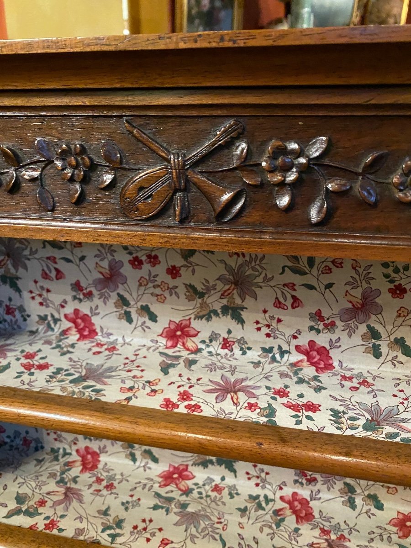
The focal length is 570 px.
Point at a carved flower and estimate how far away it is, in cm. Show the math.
Position in the image: (284, 161)
Edges: (274, 184), (294, 141)
Size in pixels = √((294 - 274)² + (184 - 141)²) = 47 px
True size ≈ 3.8 cm
Distance from the camera = focal length × true size / size in pixels = 570 × 3.8 / 47 = 46.1 cm
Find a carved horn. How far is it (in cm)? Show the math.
Position in the image: (219, 196)
Edges: (187, 171), (239, 211)
Size in pixels = √((239 - 187)² + (211 - 171)²) = 66 px
True size ≈ 5.4 cm
Distance from the camera = focal length × true size / size in pixels = 570 × 5.4 / 66 = 46.6 cm
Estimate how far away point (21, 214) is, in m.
0.528
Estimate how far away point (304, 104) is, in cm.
44.3
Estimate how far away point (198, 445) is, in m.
0.555
